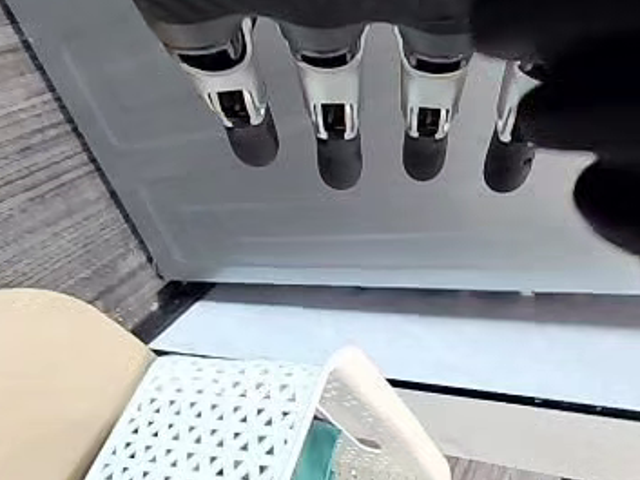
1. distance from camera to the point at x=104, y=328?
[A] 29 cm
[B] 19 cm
A
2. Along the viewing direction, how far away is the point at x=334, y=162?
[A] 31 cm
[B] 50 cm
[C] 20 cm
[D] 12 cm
C
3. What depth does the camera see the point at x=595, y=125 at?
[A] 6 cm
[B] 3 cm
A
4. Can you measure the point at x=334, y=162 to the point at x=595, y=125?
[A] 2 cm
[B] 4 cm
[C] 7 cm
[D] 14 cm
D
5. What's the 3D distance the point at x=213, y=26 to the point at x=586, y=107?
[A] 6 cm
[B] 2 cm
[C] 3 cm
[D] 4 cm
A
